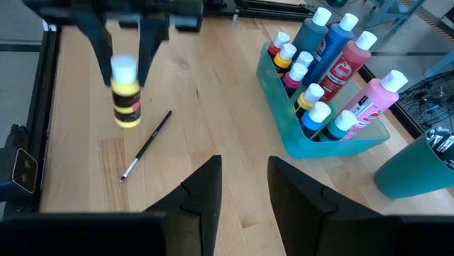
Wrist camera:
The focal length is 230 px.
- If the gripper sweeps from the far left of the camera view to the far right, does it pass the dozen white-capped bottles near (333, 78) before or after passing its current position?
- After
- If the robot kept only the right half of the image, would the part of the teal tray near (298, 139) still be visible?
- Yes
